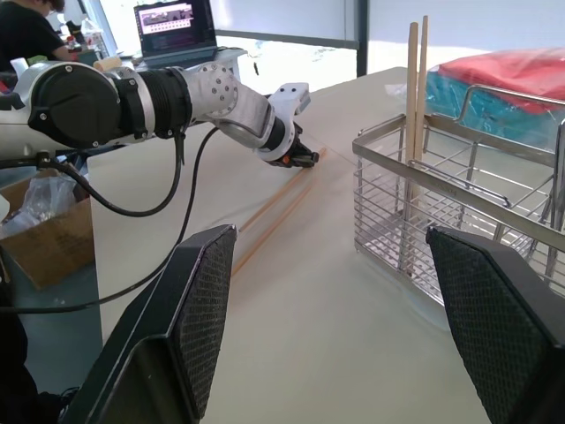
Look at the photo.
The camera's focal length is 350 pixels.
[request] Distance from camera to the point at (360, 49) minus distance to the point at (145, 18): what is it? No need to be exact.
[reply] about -277 millimetres
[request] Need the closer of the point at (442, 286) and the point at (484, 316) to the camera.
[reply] the point at (484, 316)
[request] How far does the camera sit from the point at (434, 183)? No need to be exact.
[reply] about 246 millimetres
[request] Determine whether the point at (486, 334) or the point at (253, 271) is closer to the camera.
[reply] the point at (486, 334)
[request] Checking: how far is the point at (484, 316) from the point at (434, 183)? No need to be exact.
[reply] about 192 millimetres
